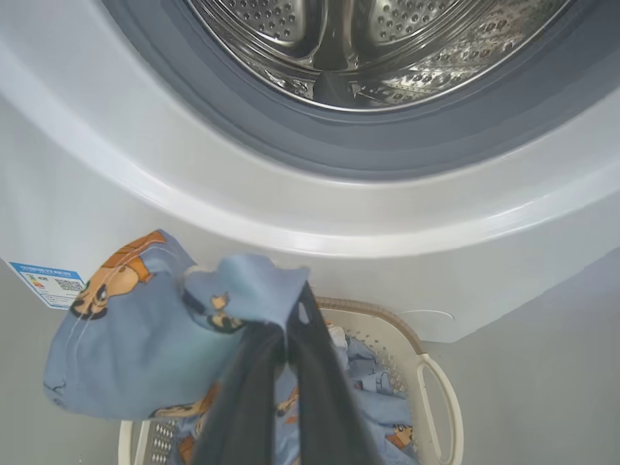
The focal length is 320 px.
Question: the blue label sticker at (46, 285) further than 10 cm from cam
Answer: yes

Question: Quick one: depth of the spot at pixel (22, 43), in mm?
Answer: Maybe 143 mm.

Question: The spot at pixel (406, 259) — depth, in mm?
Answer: That's 302 mm.

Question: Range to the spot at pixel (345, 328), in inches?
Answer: Maybe 15.2 in.

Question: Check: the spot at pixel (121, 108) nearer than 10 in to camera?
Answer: yes

